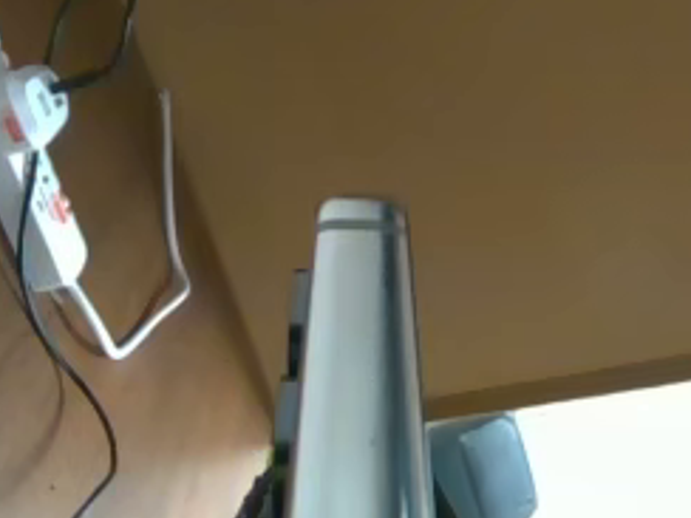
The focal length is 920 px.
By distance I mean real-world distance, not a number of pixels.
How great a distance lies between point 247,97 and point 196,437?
14.31 inches

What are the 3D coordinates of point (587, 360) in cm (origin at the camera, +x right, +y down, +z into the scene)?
(28.4, 11.8, 108.2)

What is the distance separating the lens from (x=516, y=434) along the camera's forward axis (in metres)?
2.545

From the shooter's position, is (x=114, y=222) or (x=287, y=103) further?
(x=287, y=103)

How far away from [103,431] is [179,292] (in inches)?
9.97

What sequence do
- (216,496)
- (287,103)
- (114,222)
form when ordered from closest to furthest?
1. (114,222)
2. (216,496)
3. (287,103)

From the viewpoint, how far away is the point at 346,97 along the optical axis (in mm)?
984

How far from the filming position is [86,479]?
2.152 ft

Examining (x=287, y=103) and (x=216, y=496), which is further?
(x=287, y=103)

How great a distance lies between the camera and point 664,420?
3124mm

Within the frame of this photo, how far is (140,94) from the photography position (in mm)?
942

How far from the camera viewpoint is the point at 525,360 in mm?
1093

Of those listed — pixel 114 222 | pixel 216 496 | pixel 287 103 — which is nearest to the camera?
pixel 114 222

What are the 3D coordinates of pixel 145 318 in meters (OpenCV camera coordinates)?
(-0.176, 0.051, 0.825)

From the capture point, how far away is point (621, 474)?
323.1cm

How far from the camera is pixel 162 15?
38.18 inches

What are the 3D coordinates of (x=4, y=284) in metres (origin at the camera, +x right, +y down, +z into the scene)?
(-0.222, 0.016, 0.608)

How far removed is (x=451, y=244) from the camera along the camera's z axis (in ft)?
3.423

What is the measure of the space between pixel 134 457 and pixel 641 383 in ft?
2.028

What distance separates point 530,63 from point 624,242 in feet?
0.753

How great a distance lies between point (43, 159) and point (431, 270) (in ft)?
1.718

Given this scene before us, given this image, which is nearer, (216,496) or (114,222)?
(114,222)

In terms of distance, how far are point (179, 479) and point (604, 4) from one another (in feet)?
2.010
